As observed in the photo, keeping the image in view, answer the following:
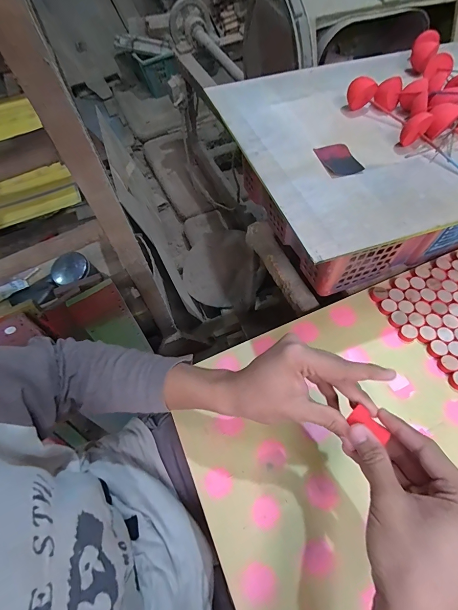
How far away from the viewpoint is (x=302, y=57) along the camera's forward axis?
528 mm

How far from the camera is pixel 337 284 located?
0.454 meters

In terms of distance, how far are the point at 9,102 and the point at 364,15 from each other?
105.7cm

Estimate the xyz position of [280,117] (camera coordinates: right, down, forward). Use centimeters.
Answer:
(7.4, -26.8, 44.3)

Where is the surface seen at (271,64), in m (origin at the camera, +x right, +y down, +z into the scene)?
(0.082, -0.463, 0.595)

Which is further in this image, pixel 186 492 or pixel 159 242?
pixel 159 242

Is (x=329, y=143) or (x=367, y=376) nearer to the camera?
(x=367, y=376)

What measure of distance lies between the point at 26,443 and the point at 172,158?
1.567 m

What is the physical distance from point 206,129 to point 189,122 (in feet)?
1.355

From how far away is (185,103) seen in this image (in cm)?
123.5

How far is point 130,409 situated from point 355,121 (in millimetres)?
482

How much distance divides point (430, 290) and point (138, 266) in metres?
0.495

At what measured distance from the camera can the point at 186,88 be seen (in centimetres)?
118.8

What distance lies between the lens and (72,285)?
0.601m

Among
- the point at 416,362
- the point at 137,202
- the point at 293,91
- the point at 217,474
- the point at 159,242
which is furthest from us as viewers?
the point at 159,242

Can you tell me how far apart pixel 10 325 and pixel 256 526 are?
1.772 ft

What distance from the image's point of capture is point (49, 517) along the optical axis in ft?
0.716

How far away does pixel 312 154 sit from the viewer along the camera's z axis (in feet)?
1.270

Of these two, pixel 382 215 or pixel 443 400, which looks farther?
pixel 443 400

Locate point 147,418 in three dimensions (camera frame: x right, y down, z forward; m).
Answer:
(-0.135, 0.188, 0.514)

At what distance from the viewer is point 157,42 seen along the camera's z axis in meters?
1.661

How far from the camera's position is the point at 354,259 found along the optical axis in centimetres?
40.7

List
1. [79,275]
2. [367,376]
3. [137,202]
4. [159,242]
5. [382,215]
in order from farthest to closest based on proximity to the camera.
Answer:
[159,242] > [137,202] > [79,275] > [382,215] > [367,376]
